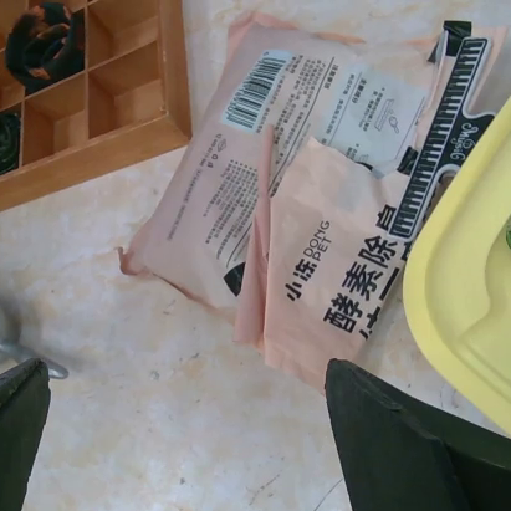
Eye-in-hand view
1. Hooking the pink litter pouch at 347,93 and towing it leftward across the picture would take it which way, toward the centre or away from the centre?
toward the centre
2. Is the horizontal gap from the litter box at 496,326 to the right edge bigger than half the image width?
no
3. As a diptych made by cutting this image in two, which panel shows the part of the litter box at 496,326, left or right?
right
